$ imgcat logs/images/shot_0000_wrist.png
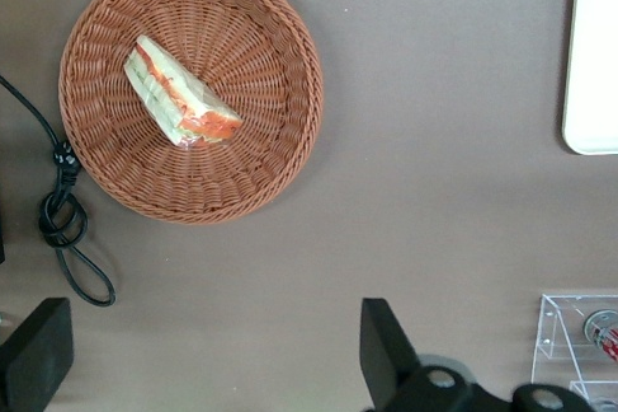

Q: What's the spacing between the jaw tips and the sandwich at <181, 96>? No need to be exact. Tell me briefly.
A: About 0.34 metres.
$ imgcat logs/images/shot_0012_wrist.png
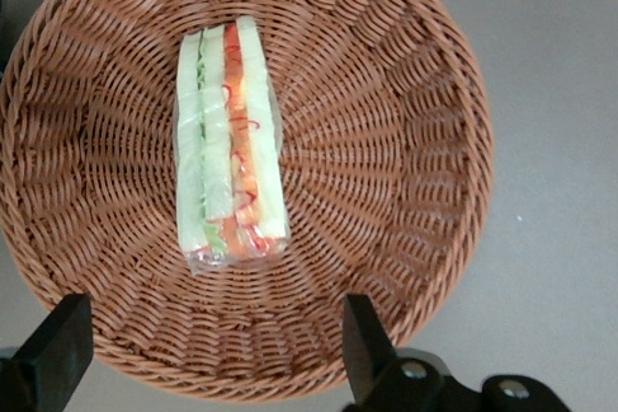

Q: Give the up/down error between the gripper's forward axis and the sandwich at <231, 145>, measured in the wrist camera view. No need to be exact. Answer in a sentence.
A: Nudge it 0.04 metres up.
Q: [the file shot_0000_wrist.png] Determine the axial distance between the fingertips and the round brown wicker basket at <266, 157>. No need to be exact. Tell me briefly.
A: Estimated 0.43 metres.
